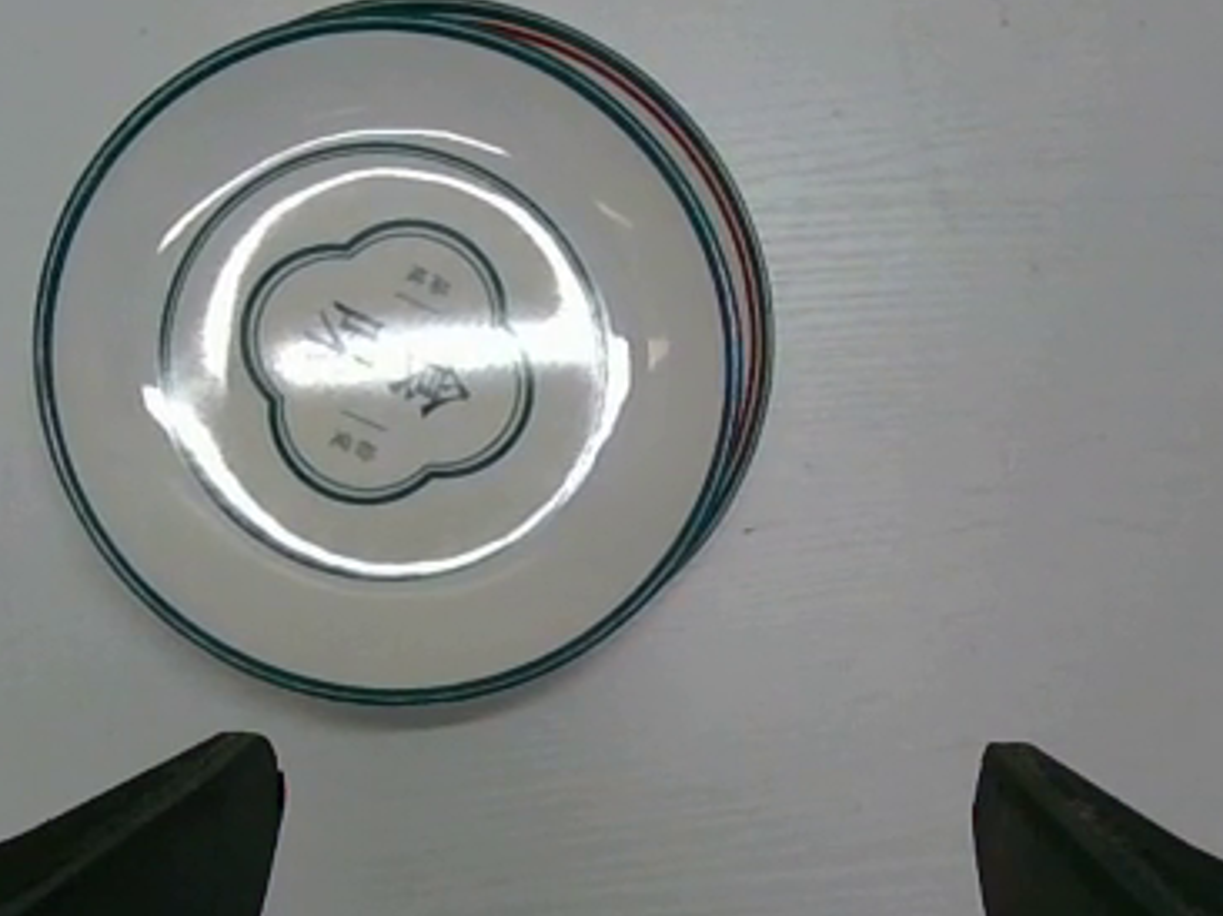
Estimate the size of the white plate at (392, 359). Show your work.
Physical span: about 17.9 cm
Edge pixels: (139, 111), (638, 609)
Span in the image = sqrt((638 - 139)^2 + (609 - 111)^2) = 705 px
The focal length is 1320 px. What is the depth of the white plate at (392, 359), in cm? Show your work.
Distance = focal length * physical span / span in the image = 1320 * 17.9 / 705 = 33.5 cm
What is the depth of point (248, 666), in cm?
33.9
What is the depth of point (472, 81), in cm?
34.7
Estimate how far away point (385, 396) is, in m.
0.350
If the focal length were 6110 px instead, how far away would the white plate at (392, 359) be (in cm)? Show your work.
Distance = focal length * physical span / span in the image = 6110 * 17.9 / 705 = 155.1 cm
